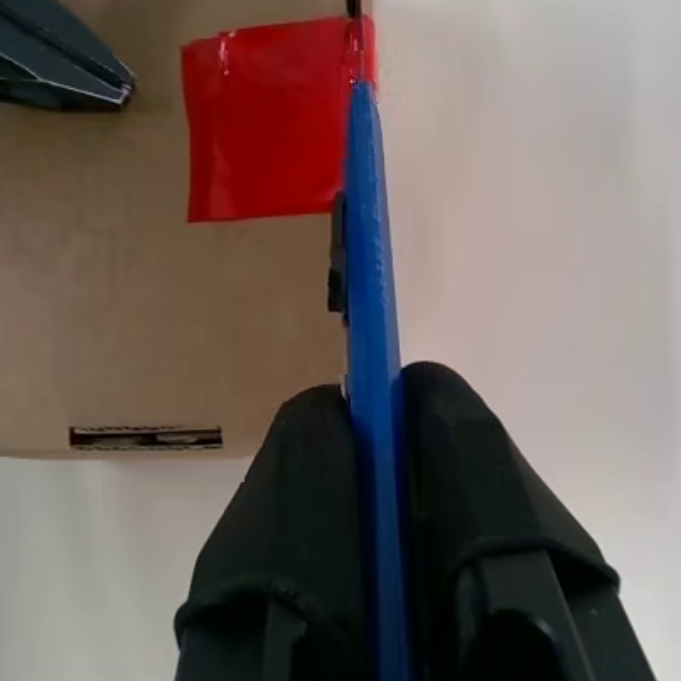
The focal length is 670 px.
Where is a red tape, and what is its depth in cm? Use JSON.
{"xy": [268, 90], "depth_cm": 14.8}
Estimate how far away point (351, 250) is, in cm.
9.1
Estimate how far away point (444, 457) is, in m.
0.068
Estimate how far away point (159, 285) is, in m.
0.147
